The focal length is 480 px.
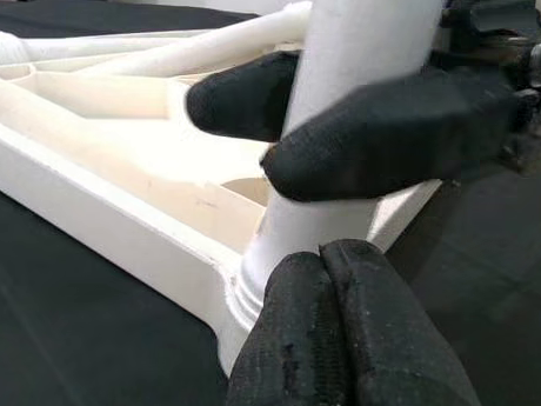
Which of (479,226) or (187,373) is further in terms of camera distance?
(479,226)

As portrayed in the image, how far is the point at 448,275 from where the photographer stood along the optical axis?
0.280 m

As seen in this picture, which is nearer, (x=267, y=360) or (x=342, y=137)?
(x=267, y=360)

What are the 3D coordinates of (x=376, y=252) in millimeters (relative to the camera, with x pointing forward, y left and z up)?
(89, -20, -9)

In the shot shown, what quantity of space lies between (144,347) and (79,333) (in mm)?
27

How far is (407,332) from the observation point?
64mm

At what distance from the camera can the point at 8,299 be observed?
0.680 feet

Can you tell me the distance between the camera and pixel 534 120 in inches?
5.68

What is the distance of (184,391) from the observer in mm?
173

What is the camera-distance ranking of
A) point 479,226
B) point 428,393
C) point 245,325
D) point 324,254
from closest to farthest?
point 428,393 → point 324,254 → point 245,325 → point 479,226

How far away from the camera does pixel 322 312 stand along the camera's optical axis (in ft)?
0.230

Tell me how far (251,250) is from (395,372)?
0.105m

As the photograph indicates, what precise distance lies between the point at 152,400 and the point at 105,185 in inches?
4.32

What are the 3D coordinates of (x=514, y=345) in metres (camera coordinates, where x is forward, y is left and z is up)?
(0.234, -0.123, -0.072)

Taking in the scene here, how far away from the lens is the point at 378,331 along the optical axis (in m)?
0.064

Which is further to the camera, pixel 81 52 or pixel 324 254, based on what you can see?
pixel 81 52

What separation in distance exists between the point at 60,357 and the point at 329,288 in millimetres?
145

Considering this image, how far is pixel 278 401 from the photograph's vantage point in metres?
0.058

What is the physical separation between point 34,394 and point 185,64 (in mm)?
309

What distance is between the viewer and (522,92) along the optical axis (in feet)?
0.437

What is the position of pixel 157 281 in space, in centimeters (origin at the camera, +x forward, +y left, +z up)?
(21.0, 4.9, -3.4)

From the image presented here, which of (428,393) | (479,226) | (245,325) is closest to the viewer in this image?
(428,393)
